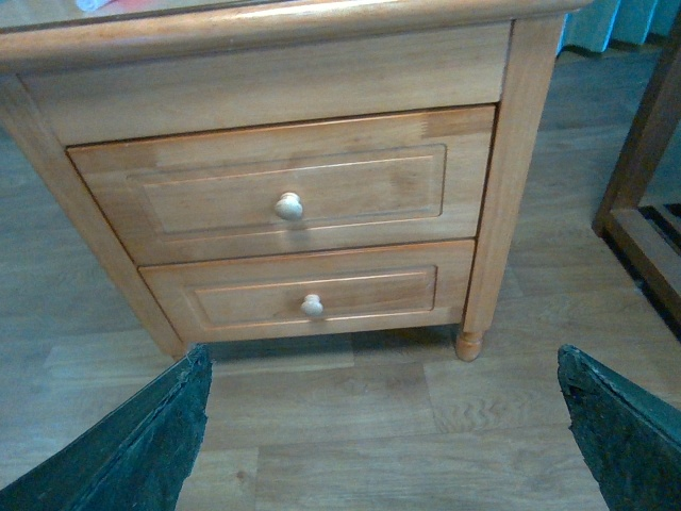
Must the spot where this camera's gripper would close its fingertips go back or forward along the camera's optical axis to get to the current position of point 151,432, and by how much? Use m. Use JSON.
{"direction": "back", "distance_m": 0.026}

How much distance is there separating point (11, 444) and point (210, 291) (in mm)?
412

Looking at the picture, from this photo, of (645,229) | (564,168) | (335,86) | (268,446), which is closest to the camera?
(335,86)

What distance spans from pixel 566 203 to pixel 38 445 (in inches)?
39.38

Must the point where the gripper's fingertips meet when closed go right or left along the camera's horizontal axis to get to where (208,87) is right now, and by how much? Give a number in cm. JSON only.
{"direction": "left", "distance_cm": 11.1}

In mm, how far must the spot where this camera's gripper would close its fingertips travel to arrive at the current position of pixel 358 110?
281

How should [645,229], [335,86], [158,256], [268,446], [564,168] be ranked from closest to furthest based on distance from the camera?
[335,86]
[158,256]
[268,446]
[645,229]
[564,168]

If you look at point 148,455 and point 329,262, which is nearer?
point 148,455

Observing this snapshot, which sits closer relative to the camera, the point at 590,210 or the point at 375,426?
the point at 375,426

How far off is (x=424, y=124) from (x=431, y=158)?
0.04 meters

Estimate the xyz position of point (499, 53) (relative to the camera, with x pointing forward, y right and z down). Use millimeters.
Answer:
(312, 117, -153)

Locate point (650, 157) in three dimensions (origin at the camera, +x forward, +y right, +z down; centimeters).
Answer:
(66.3, 48.9, -16.4)

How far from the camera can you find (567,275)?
0.72 m

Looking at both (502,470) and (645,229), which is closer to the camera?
(502,470)

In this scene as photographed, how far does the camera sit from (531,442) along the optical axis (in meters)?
0.54

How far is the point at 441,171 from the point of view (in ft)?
1.27

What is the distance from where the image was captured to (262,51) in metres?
0.30

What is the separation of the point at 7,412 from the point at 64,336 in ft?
0.46

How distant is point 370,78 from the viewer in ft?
1.05

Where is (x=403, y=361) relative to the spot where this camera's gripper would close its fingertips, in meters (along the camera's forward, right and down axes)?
(0.537, 0.086, 0.129)

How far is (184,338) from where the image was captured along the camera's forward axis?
1.831 ft

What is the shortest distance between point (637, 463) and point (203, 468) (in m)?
0.58

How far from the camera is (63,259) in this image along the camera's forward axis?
890mm

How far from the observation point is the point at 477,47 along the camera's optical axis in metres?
0.31

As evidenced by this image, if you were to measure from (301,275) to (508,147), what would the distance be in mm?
247

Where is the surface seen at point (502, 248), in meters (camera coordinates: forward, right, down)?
(0.456, 0.174, -0.013)

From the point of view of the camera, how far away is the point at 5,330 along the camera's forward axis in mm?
763
